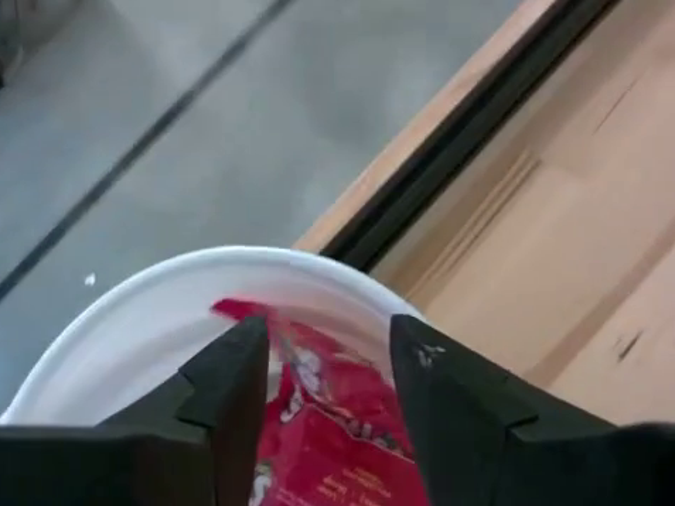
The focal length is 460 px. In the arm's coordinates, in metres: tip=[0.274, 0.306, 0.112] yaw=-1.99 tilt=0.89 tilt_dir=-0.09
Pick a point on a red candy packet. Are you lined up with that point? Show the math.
Red candy packet: at (326, 412)
Where the gripper would land if lowered straight down: (412, 411)
Gap right in the image ≈ -0.014 m
Gap up in the image ≈ -0.011 m
Image right, in the arm's axes = (cos(yaw), sin(yaw)) = (cos(-1.99), sin(-1.99)) = (-0.407, -0.913)
Image up, in the arm's axes = (-sin(yaw), cos(yaw)) = (0.913, -0.407)
Move = gap right * image right + gap up * image up = -0.014 * (-0.407, -0.913) + (-0.011) * (0.913, -0.407) = (-0.004, 0.017) m
Goal = tip + move = (0.274, 0.306) + (-0.004, 0.017) = (0.270, 0.323) m
Length of the move = sqrt((-0.004)^2 + 0.017^2) = 0.017 m
Lined up (within 0.02 m)? 0.017 < 0.02, so yes
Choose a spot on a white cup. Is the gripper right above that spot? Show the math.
White cup: at (164, 303)
Where the gripper would land if lowered straight down: (412, 411)
Gap right in the image ≈ -0.056 m
Gap up in the image ≈ 0.019 m
Image right, in the arm's axes = (cos(yaw), sin(yaw)) = (cos(-1.99), sin(-1.99)) = (-0.407, -0.913)
Image up, in the arm's axes = (-sin(yaw), cos(yaw)) = (0.913, -0.407)
Move = gap right * image right + gap up * image up = -0.056 * (-0.407, -0.913) + 0.019 * (0.913, -0.407) = (0.040, 0.043) m
Goal = tip + move = (0.274, 0.306) + (0.040, 0.043) = (0.314, 0.349) m
Length of the move = sqrt(0.040^2 + 0.043^2) = 0.059 m
Lined up (within 0.02 m)? 0.059 >= 0.02, so no
